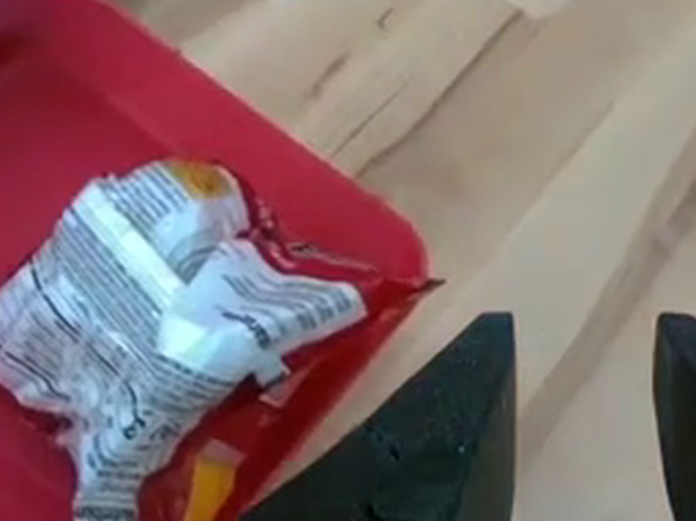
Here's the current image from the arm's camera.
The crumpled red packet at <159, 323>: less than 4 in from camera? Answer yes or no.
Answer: No
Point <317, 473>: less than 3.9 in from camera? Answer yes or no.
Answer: Yes
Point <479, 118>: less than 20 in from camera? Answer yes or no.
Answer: Yes
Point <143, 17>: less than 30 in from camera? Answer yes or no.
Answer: Yes
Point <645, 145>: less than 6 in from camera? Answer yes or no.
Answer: No
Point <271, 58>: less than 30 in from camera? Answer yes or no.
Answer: Yes
